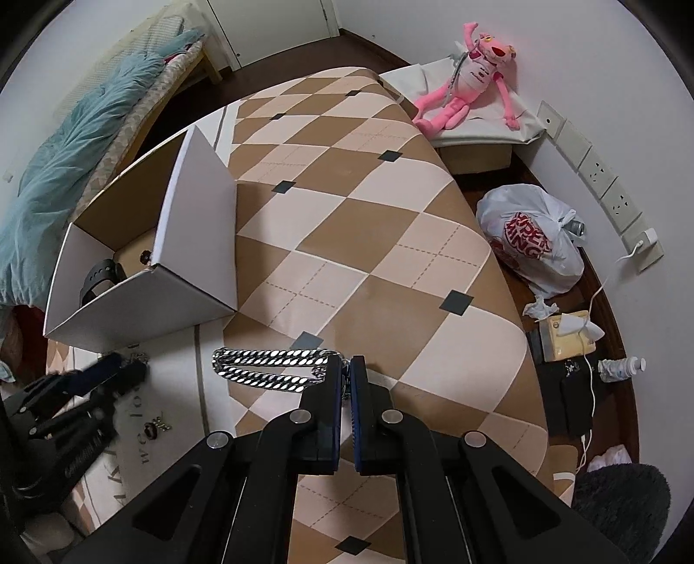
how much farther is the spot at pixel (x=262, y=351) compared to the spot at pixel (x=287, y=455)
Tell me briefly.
Something like 0.083 m.
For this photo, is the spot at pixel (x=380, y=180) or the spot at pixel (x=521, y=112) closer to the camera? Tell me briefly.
Should be the spot at pixel (x=380, y=180).
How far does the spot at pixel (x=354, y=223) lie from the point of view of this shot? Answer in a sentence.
I'd say 0.163 m.
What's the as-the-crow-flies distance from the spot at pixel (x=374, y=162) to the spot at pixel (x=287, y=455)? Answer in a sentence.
The distance is about 0.187 m.
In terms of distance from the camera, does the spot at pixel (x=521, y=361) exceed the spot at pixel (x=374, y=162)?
No.
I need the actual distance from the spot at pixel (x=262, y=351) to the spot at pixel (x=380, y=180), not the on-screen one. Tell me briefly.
Somewhere around 0.135 m.
